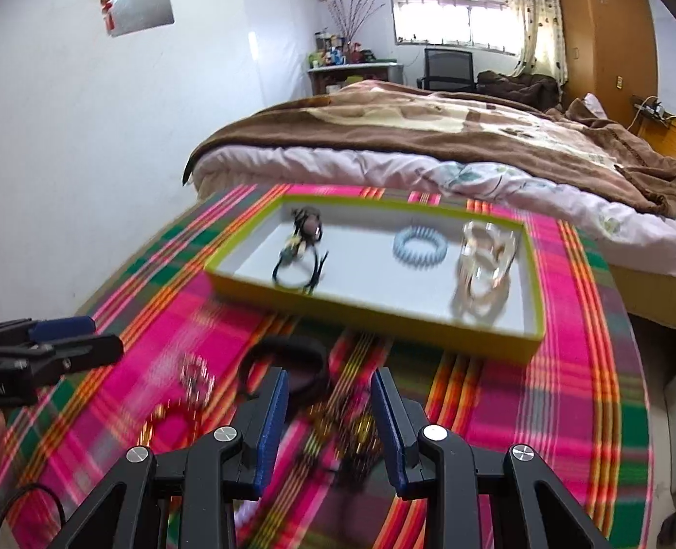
spatial distance the point at (294, 358) to the point at (77, 206) (mm): 1367
Euclidean the point at (454, 235)–the point at (135, 287) (mm): 369
Euclidean distance the point at (251, 204) to the point at (307, 447) (mm): 351
the point at (307, 447) depth (from camera) (mm): 157
the point at (454, 235) observed depth (mm): 293
further back: the point at (251, 204) or the point at (77, 206): point at (77, 206)
camera-to-point at (294, 358) distance (mm): 203
